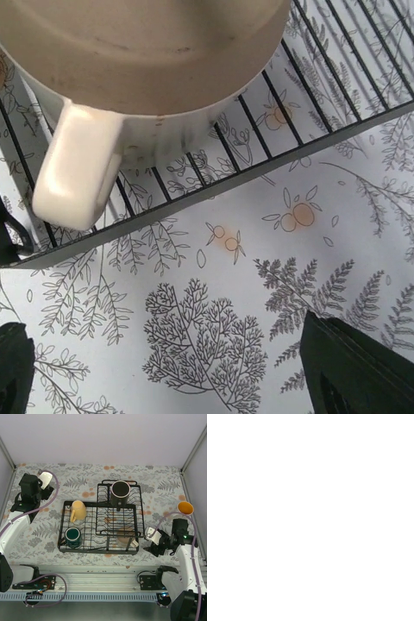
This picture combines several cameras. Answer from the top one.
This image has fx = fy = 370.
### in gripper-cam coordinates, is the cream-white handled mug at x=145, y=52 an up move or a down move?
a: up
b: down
a

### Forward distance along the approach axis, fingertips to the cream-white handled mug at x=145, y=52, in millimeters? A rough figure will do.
23 mm

